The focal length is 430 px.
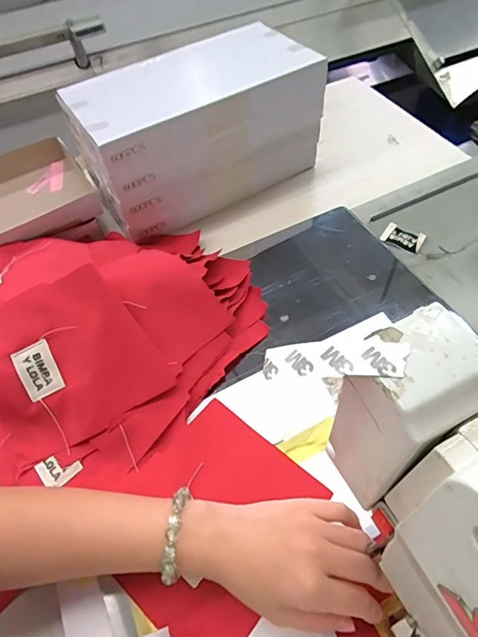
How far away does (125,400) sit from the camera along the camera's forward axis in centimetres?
40.0

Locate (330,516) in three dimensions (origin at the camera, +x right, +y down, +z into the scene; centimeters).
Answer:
(6.7, 14.4, 31.1)

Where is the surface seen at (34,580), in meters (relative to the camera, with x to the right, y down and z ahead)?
(-0.147, 0.188, 0.307)

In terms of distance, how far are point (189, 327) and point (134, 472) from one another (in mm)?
147

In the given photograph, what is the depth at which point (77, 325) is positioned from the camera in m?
0.403

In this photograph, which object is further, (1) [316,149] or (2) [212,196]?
(1) [316,149]

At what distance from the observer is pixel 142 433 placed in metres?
0.399

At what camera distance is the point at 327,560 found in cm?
28.4

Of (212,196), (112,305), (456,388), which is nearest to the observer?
(456,388)

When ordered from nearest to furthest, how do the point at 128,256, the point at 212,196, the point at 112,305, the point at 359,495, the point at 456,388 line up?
the point at 456,388, the point at 359,495, the point at 112,305, the point at 128,256, the point at 212,196

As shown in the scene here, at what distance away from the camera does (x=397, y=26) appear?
3.772ft

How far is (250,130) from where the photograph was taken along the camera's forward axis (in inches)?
21.78

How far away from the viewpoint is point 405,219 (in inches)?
22.55

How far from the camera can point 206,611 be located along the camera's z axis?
327 millimetres

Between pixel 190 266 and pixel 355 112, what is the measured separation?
467mm

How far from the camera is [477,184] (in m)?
0.604

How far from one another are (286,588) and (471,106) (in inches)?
46.71

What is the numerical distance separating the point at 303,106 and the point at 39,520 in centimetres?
55.5

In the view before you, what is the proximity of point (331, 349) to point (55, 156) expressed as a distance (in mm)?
626

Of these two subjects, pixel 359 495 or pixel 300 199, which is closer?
pixel 359 495

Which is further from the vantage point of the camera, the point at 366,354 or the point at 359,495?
the point at 359,495

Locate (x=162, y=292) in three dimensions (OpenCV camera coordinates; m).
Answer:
(-0.079, -0.026, 0.441)

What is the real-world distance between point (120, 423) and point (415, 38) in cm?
124.8
